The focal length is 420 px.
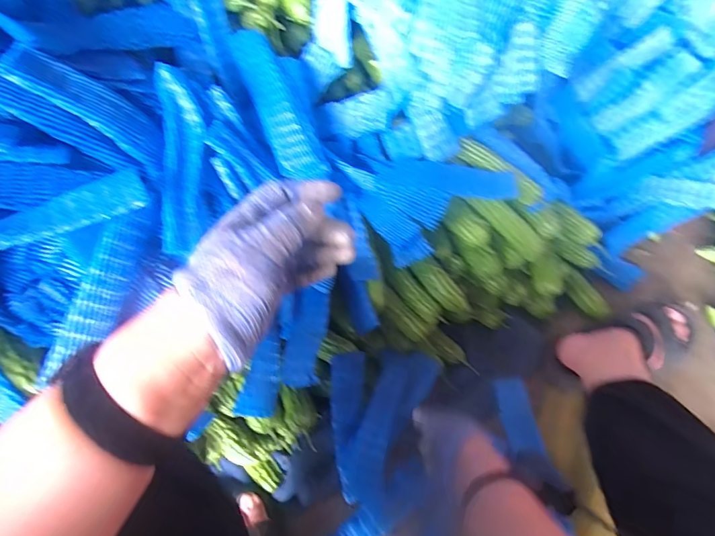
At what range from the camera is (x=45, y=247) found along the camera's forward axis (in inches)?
19.04

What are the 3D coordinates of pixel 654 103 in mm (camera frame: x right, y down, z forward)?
(557, -309, 796)

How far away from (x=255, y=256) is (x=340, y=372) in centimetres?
45.0

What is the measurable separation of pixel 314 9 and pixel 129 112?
1.120 feet

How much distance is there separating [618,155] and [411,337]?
57.7cm

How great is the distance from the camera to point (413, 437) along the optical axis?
2.063ft

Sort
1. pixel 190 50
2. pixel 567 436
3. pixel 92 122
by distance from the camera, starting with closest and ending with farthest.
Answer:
1. pixel 92 122
2. pixel 190 50
3. pixel 567 436

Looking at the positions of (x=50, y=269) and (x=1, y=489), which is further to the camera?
(x=50, y=269)

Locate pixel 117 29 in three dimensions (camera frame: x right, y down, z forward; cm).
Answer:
(-31.1, -30.8, 54.9)

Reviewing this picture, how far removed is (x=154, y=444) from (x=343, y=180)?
1.650ft

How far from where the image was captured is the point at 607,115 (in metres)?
0.864

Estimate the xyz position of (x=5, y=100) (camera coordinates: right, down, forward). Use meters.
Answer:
(-0.349, -0.166, 0.421)

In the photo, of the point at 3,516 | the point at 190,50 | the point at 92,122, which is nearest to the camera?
the point at 3,516

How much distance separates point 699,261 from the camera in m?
0.876

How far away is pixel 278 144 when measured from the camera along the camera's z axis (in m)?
0.588

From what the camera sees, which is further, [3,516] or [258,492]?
[258,492]

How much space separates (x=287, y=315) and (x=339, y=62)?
0.419m

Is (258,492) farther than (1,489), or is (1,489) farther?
(258,492)

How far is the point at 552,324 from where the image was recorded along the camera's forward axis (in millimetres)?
820

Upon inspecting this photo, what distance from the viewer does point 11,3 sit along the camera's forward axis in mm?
467

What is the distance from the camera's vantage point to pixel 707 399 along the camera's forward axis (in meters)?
0.745

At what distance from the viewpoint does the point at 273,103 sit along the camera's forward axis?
0.606 meters

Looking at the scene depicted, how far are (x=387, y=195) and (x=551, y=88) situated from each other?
53.2 cm
